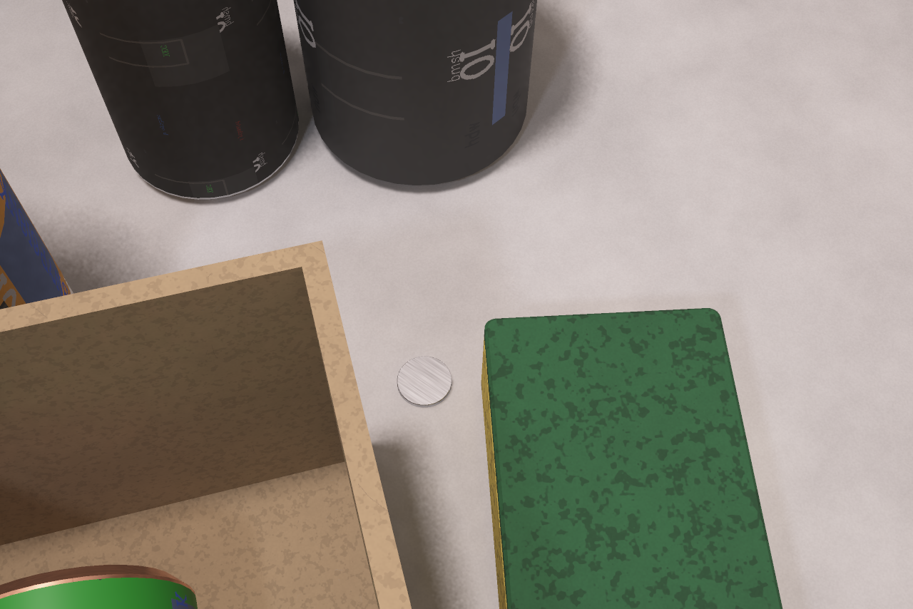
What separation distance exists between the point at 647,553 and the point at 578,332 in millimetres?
69

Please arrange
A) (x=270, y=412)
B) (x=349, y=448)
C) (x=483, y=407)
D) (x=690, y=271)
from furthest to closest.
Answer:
(x=690, y=271), (x=483, y=407), (x=270, y=412), (x=349, y=448)

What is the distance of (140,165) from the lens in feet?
1.265

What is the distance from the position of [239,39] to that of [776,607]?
0.753ft

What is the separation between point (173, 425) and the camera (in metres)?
0.290

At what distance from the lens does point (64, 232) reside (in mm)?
389

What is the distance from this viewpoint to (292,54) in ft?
1.421

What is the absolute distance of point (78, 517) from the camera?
32.5cm

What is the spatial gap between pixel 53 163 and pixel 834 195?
11.55 inches

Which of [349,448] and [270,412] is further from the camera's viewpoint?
[270,412]

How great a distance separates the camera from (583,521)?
29.4 centimetres

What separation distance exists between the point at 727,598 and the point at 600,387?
0.224 feet

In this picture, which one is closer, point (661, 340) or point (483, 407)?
point (661, 340)

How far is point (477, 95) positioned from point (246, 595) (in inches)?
6.93

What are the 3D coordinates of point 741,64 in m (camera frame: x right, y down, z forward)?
(0.115, -0.097, 0.432)

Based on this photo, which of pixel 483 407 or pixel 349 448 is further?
pixel 483 407

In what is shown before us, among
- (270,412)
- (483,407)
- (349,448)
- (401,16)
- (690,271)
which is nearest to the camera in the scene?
(349,448)

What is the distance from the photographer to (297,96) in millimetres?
422

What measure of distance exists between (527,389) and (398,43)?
11.3cm

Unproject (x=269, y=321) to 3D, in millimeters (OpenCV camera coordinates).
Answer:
(-45, 4, 257)

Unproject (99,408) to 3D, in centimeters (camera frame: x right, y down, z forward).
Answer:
(-9.0, 2.6, 27.2)

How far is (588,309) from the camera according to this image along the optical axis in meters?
0.374

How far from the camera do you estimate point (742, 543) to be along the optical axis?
291 mm
